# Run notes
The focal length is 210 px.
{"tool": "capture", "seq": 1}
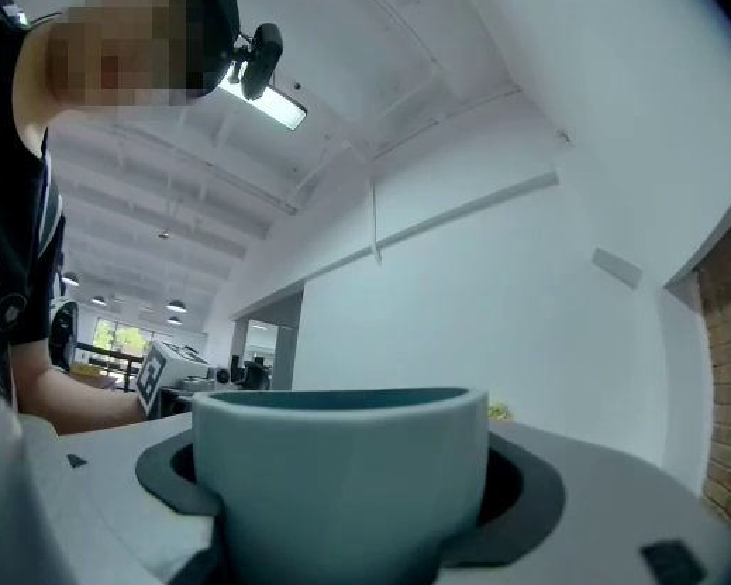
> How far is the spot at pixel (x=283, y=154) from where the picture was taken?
Roughly 6.6 ft
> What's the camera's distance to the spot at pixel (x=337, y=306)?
Roughly 5.4 ft
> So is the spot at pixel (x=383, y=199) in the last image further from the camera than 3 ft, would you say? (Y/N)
Y
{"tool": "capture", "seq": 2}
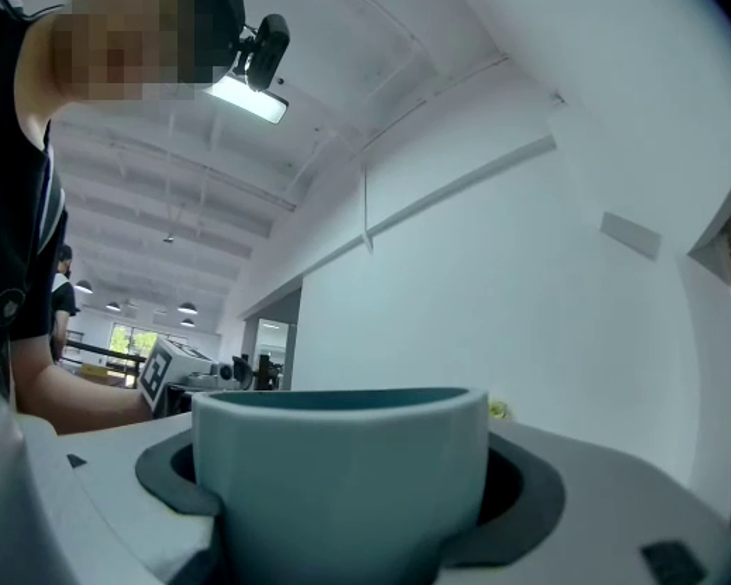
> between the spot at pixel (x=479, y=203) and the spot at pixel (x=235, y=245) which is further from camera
The spot at pixel (x=235, y=245)
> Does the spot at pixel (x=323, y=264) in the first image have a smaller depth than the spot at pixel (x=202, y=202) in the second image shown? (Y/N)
Y
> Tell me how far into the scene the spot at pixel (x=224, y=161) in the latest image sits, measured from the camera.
Roughly 6.3 ft
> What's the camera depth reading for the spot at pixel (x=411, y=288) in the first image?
Roughly 4.2 ft
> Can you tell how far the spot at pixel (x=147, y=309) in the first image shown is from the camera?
Roughly 11.0 ft
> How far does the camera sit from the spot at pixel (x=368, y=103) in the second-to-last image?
Roughly 4.9 ft
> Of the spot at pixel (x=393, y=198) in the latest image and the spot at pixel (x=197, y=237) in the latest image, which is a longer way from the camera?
The spot at pixel (x=197, y=237) in the latest image
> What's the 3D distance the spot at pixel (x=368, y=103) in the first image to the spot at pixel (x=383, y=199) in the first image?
Roughly 3.0 ft
